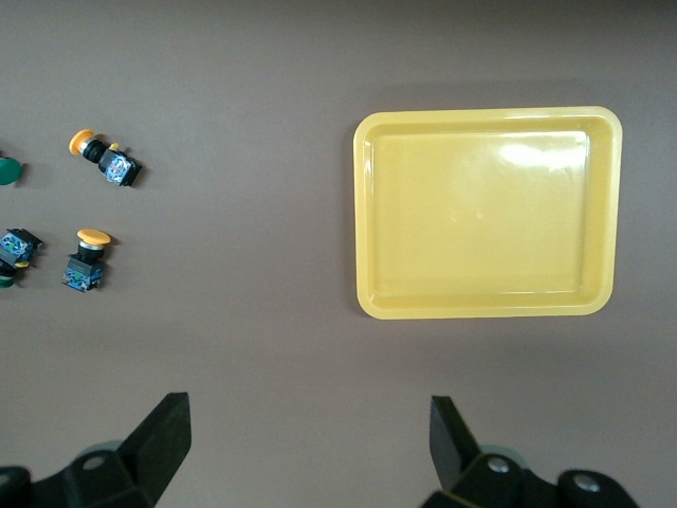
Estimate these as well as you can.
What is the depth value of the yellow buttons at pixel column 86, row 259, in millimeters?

The yellow buttons at pixel column 86, row 259 sits about 544 millimeters away.

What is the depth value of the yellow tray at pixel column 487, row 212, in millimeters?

The yellow tray at pixel column 487, row 212 sits about 548 millimeters away.

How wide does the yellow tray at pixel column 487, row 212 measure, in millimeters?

I'd say 339 millimeters.

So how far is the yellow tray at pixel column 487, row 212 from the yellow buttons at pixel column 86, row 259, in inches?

That's roughly 21.3 inches.

